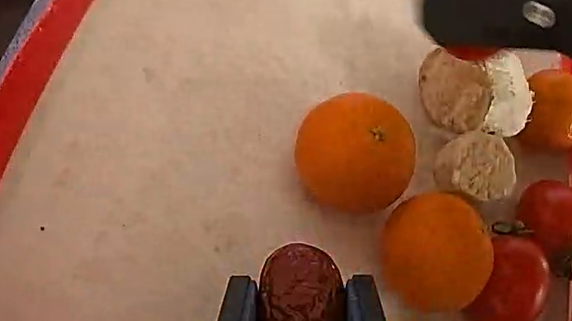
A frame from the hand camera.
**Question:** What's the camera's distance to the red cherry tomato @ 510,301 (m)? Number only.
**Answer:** 0.145

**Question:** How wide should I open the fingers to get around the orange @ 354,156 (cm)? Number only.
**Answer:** 3.5

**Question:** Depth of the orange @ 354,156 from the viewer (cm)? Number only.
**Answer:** 13.8

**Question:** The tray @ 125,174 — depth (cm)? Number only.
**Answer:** 14.1

